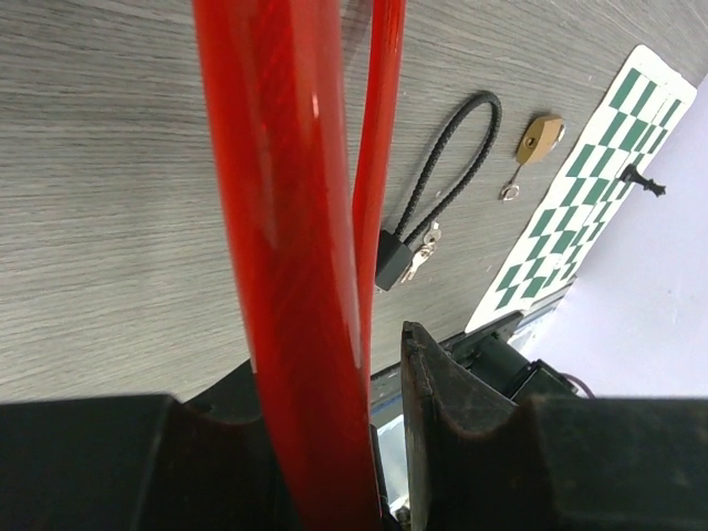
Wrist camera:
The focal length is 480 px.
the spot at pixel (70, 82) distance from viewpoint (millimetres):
140
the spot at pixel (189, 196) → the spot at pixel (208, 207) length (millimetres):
11
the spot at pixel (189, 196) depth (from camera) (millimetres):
191
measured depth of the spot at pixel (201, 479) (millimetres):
45
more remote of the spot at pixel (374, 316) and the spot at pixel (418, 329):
spot at pixel (374, 316)
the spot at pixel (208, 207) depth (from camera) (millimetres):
200
